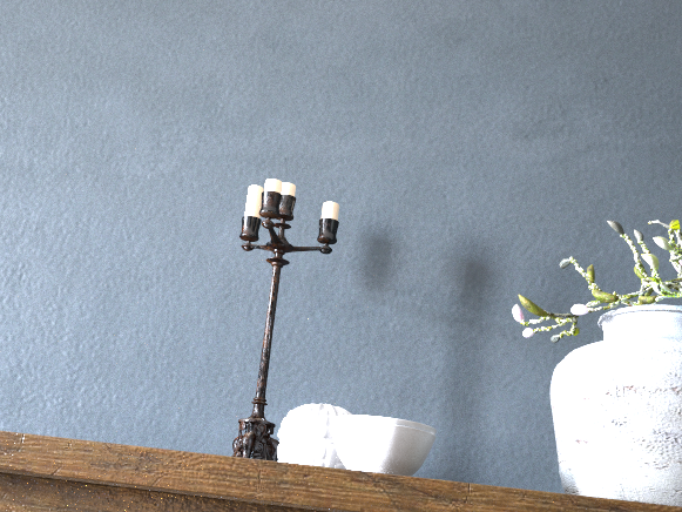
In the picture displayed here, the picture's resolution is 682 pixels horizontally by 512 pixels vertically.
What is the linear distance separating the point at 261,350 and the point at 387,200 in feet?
0.99

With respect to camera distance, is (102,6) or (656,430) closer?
(656,430)

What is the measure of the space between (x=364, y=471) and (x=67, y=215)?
83 cm

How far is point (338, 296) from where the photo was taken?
5.14 feet

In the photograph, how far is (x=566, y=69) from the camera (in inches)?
64.8

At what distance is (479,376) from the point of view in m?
1.51

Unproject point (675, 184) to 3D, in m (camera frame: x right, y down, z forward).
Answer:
(0.49, -0.10, 1.57)

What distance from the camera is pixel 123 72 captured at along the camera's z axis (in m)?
1.72

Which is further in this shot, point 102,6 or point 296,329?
point 102,6

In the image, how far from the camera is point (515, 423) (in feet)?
4.87

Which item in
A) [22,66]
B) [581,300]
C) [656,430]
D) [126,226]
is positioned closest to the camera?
[656,430]

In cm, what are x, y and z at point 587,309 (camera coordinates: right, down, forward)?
(28, 6, 123)

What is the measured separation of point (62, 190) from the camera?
167 centimetres

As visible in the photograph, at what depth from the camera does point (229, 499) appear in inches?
42.0

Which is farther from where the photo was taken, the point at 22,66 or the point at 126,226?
the point at 22,66

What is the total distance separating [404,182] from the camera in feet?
5.29

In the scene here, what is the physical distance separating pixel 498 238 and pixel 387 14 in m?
0.42

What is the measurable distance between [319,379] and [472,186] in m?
0.38

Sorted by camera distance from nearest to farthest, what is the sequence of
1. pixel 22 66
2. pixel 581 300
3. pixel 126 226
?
1. pixel 581 300
2. pixel 126 226
3. pixel 22 66

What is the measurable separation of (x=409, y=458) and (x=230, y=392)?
47cm

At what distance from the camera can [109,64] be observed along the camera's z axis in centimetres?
173

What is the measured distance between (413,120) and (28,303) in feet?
2.20

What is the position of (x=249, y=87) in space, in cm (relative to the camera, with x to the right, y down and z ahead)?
(-15, -28, 169)
